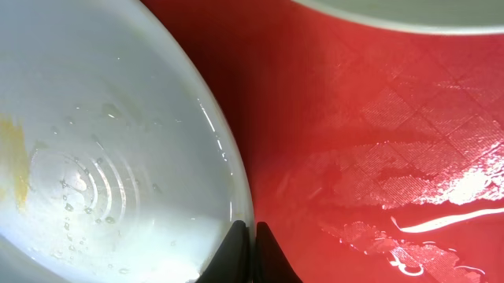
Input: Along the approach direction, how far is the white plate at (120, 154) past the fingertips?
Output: About 17 millimeters.
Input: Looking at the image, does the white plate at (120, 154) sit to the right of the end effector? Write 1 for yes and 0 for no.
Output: 0
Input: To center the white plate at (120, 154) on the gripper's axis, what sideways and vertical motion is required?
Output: Left 51 millimeters, up 24 millimeters.
